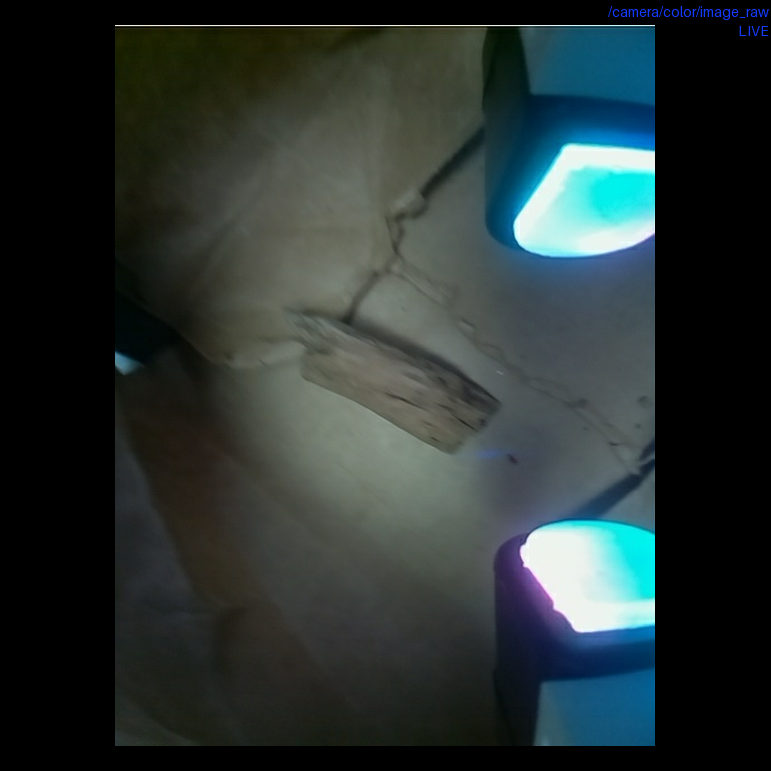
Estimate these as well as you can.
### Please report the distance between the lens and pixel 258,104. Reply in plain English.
About 12.1 centimeters.

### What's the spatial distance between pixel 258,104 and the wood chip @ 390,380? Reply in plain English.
About 11.0 centimeters, straight-line.

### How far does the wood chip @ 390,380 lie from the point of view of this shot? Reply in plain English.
Its depth is about 10.5 centimeters.

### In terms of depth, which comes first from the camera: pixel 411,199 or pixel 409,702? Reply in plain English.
Pixel 409,702 is nearer.

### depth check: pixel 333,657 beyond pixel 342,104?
No.

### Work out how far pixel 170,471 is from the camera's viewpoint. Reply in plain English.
Close to 11.9 centimeters.

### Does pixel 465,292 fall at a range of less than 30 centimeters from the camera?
Yes.

